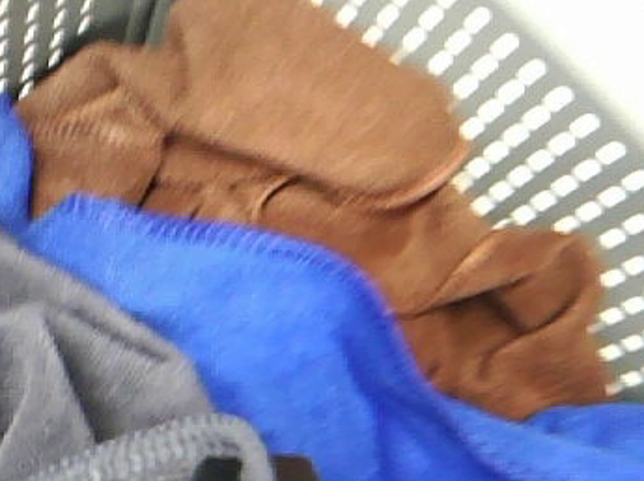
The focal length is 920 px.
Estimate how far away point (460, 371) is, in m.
0.285
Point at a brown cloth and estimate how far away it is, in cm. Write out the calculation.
Position in the image: (266, 120)
Edge pixels: (70, 59), (598, 288)
Size in pixels = √((598 - 70)² + (288 - 59)²) = 576 px
Physical size ≈ 17.3 cm
Depth = focal length × physical size / size in pixels = 920 × 17.3 / 576 = 27.6 cm
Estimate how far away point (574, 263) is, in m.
0.275
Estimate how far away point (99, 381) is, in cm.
22.7
